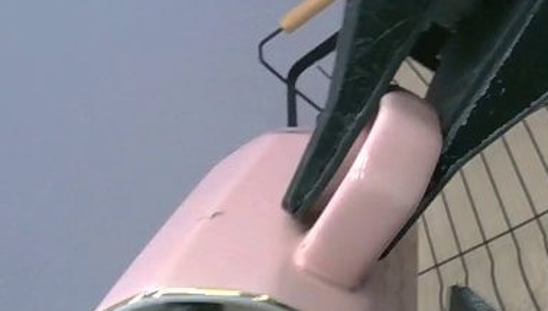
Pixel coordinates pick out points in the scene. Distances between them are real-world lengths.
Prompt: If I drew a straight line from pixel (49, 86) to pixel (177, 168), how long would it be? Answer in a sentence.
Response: It's about 150 mm.

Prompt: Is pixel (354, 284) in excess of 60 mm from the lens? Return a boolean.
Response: true

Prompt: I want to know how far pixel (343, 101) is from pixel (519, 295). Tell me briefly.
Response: Roughly 444 mm in a straight line.

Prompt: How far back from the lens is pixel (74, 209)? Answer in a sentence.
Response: I'd estimate 634 mm.

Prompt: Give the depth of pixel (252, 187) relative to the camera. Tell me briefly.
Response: Somewhere near 166 mm.

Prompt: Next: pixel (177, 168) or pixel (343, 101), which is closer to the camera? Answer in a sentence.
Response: Pixel (343, 101) is nearer the lens.

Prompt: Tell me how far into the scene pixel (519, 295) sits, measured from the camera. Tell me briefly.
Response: 517 mm.

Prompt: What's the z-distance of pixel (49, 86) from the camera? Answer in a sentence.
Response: Pixel (49, 86) sits about 621 mm away.

